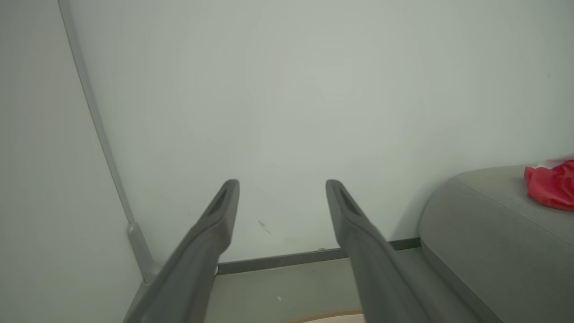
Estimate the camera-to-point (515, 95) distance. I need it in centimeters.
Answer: 60.3 cm
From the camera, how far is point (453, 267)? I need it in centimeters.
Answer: 57.8 cm
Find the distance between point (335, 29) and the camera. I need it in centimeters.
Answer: 48.1 cm
